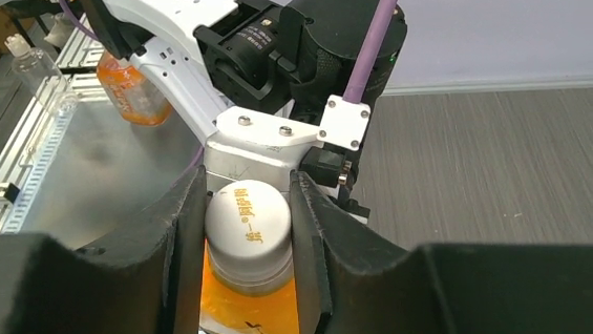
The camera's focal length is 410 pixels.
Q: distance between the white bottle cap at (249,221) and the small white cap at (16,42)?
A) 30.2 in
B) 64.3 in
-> A)
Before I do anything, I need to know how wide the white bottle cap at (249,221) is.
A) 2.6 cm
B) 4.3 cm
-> A)
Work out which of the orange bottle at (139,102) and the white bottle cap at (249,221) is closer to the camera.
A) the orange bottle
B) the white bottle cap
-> B)
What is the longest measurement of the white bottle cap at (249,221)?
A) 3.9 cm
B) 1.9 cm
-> A)
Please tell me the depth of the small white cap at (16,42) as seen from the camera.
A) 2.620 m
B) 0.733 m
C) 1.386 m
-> B)
